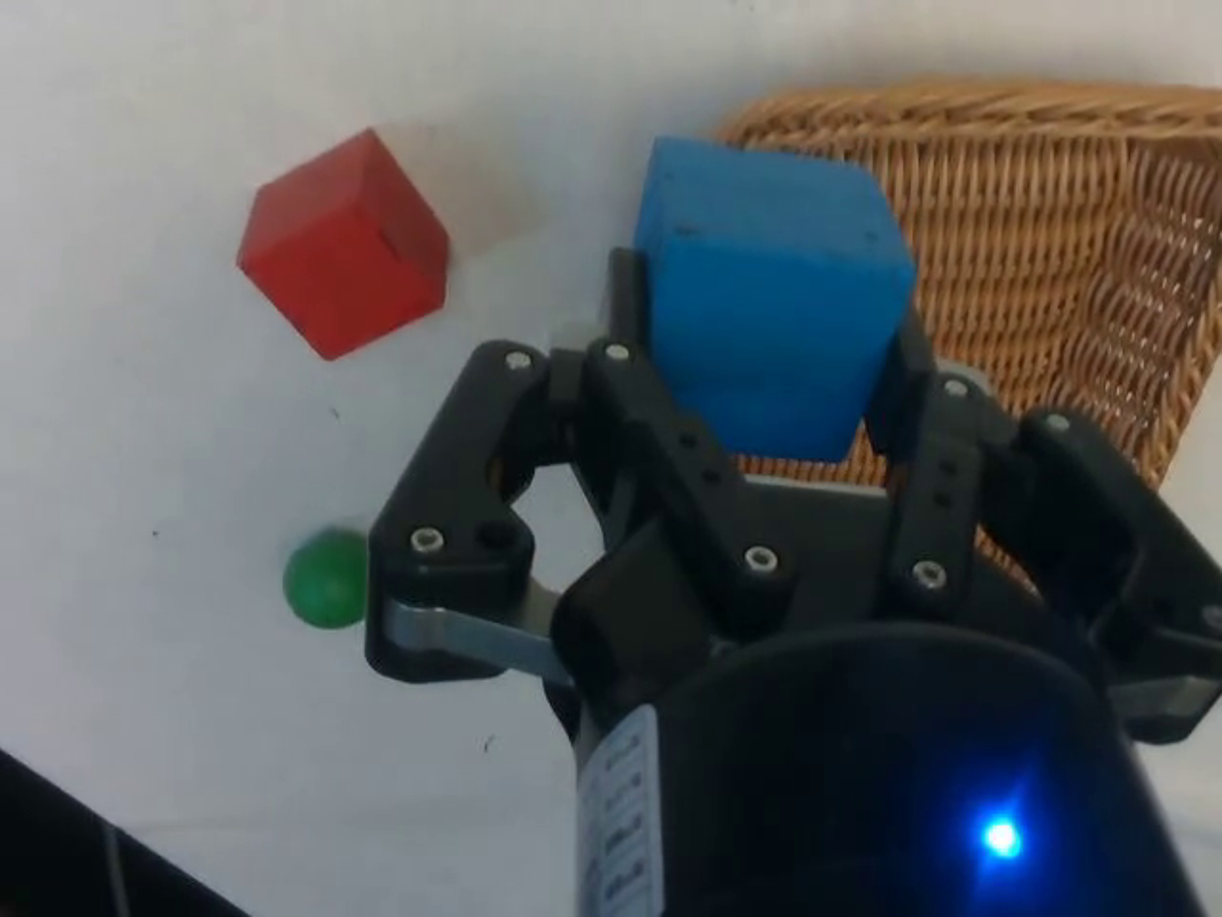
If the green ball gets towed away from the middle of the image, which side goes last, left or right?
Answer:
Right.
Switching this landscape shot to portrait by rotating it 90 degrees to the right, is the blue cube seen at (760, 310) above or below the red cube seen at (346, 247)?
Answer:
Below.
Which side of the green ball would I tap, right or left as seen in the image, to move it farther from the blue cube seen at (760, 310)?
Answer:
Right.
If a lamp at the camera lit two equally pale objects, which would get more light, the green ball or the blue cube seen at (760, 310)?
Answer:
The blue cube.
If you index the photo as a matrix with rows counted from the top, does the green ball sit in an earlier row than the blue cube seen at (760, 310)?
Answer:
No.
